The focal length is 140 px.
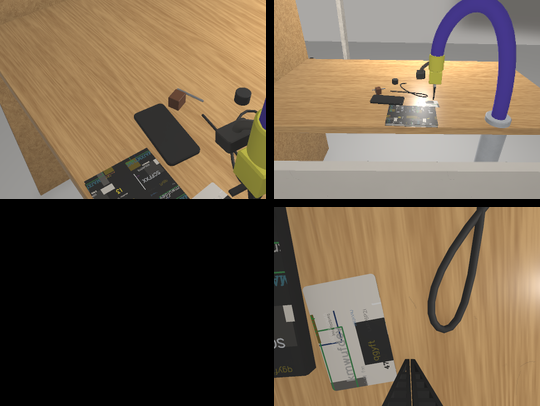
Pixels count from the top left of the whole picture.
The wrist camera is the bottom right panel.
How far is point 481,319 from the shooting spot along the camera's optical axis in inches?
4.08

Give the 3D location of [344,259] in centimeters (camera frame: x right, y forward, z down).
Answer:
(-4.4, 9.7, -3.4)

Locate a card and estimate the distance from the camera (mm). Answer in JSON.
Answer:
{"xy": [351, 331], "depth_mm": 105}

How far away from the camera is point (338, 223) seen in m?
0.09

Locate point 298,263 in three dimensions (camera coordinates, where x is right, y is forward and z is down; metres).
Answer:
(-0.077, 0.098, -0.031)

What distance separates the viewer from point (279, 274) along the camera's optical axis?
0.293 ft

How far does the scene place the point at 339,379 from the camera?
11.1 cm

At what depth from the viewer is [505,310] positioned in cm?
10.2

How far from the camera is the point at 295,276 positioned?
9.6 cm

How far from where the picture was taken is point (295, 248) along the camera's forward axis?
3.79 inches

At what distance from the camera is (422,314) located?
103 millimetres
